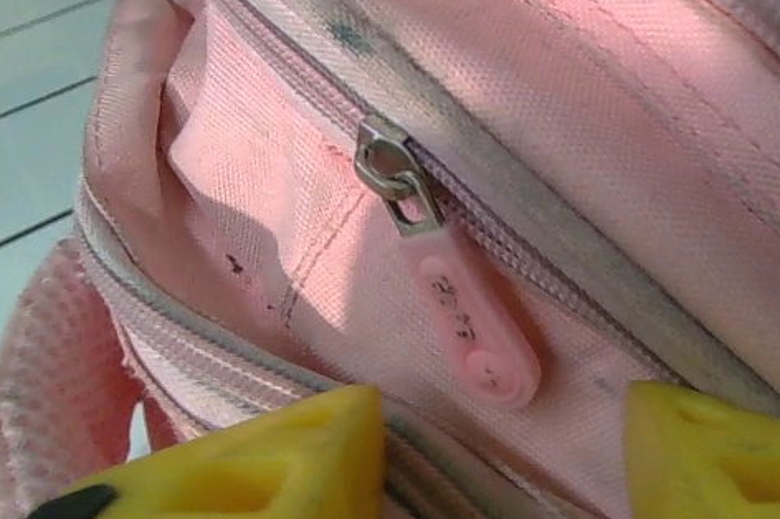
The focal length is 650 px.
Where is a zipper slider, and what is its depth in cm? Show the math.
Location: (489, 352)
Opposite edges: (360, 128), (518, 407)
Size in the image = √((518 - 360)² + (407 - 128)²) = 321 px
Actual size ≈ 4.4 cm
Depth = focal length × actual size / size in the image = 650 × 4.4 / 321 = 8.9 cm
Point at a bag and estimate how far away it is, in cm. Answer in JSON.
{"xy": [529, 95], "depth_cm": 8.9}
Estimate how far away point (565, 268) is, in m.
0.09
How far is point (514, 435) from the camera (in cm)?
9.1
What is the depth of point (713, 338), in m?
0.09
